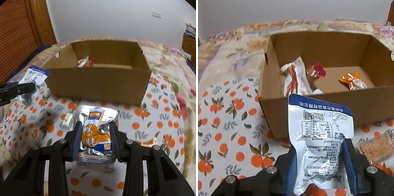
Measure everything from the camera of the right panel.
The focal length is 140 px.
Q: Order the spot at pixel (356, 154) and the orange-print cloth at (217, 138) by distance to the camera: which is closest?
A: the spot at pixel (356, 154)
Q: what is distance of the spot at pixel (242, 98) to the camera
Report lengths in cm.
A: approx. 36.4 centimeters
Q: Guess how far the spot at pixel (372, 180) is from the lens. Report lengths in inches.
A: approx. 2.4 inches
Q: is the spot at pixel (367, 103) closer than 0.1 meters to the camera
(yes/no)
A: no
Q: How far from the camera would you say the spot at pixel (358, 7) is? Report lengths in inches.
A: approx. 54.9 inches
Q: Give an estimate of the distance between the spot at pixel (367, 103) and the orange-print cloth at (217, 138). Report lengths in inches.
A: approx. 12.8 inches
